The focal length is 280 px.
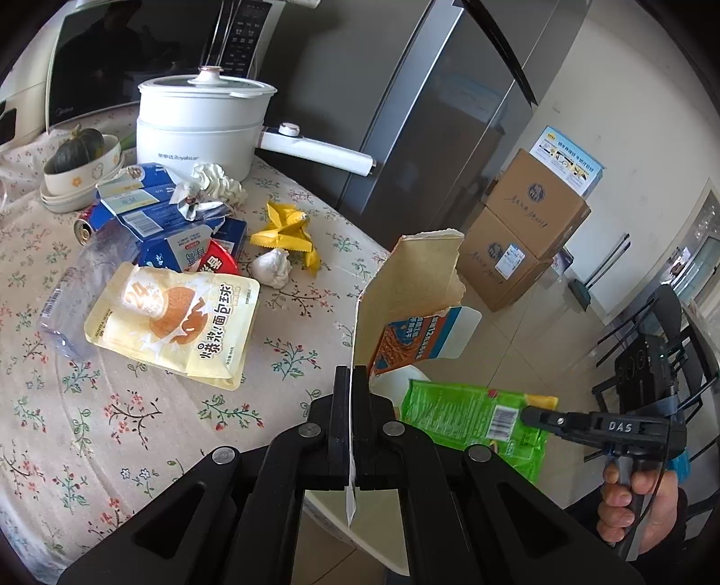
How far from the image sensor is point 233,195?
13.87 inches

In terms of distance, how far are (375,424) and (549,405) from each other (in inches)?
7.60

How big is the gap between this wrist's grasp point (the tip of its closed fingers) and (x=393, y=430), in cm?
5.4

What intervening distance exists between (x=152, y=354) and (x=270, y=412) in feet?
0.355

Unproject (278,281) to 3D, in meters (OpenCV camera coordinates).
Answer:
(-0.083, -0.025, 0.303)

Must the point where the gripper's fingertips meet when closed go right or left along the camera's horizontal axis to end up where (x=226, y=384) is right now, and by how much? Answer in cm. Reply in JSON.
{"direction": "left", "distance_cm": 9.6}

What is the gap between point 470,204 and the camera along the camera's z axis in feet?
3.727

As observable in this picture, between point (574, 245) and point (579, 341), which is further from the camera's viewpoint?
point (574, 245)

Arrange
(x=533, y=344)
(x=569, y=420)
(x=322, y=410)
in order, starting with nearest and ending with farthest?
1. (x=322, y=410)
2. (x=569, y=420)
3. (x=533, y=344)

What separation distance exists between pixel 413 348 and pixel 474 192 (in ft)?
3.648

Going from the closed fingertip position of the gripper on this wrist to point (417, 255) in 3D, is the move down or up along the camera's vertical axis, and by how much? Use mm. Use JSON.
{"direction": "up", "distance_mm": 62}

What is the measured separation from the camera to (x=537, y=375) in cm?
94.2

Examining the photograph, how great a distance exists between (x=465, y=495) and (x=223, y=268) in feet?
0.887

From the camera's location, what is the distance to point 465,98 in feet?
1.537

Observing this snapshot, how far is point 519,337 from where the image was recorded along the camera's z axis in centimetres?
106.0

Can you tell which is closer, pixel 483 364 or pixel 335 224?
pixel 335 224

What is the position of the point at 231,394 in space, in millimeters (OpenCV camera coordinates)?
(-102, 77, 210)

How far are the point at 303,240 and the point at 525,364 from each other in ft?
3.411

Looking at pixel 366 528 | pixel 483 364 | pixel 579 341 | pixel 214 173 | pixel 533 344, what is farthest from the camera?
pixel 579 341

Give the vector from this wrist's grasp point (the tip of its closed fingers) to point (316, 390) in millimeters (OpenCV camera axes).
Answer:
(-32, 45, 114)

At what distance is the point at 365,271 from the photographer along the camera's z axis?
38.4cm

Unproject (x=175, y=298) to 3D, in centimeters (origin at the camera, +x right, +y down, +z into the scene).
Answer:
(-14.7, -0.5, 19.8)

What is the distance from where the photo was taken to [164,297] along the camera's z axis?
0.195 metres

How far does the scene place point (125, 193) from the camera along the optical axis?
0.731 feet

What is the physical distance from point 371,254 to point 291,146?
0.738ft

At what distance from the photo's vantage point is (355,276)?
370 mm

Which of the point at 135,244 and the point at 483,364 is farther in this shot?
the point at 483,364
